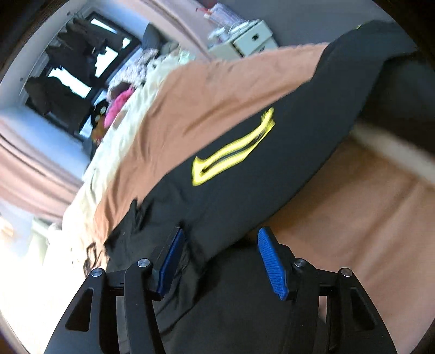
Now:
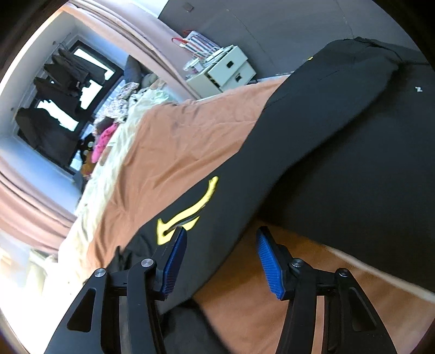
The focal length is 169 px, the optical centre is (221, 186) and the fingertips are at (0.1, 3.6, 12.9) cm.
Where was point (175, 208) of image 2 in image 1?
[217, 146]
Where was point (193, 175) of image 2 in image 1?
[238, 114]
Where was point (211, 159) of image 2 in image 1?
[261, 99]
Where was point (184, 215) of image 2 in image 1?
[230, 148]
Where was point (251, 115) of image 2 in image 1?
[299, 66]
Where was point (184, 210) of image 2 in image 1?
[231, 144]
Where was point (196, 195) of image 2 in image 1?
[246, 129]
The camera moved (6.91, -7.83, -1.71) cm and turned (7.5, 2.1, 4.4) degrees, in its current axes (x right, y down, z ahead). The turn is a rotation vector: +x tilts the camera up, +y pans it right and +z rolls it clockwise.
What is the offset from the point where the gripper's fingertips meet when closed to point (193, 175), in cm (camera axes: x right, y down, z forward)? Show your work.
Same point in image 1: (238, 114)
Lens distortion: too large to triangulate
Estimated depth ≈ 34.7 cm
Right of the camera = (x - centre x) * depth / focal length = (193 - 221) * 34.7 / 169 = -5.7 cm
Down from the camera = (y - centre y) * depth / focal length = (175 - 186) * 34.7 / 169 = -2.3 cm
From the fingertips = (right, down, depth) - fingertips = (-5.7, -2.3, 34.7) - (0.1, 3.6, 12.9) = (-5.8, -5.9, 21.8) cm
Between the fingers? no
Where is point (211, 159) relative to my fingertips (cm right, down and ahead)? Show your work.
Same point in image 1: (261, 99)
Lens distortion: too large to triangulate
Estimated depth ≈ 32.5 cm
Right of the camera = (x - centre x) * depth / focal length = (211 - 221) * 32.5 / 169 = -1.9 cm
Down from the camera = (y - centre y) * depth / focal length = (159 - 186) * 32.5 / 169 = -5.2 cm
From the fingertips = (right, down, depth) - fingertips = (-1.9, -5.2, 32.5) - (0.1, 3.6, 12.9) = (-2.0, -8.8, 19.6) cm
Between the fingers? no
